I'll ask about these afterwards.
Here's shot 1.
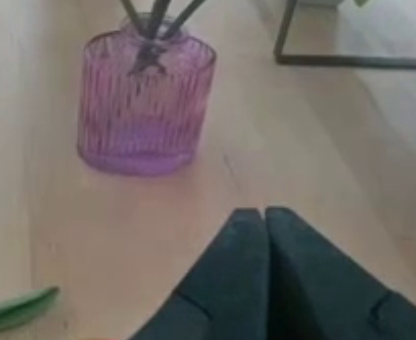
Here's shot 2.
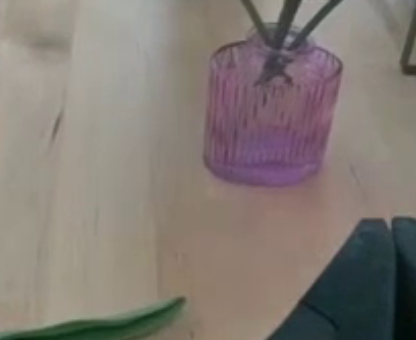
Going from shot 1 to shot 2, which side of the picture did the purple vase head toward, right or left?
Right.
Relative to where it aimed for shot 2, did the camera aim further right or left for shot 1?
Right.
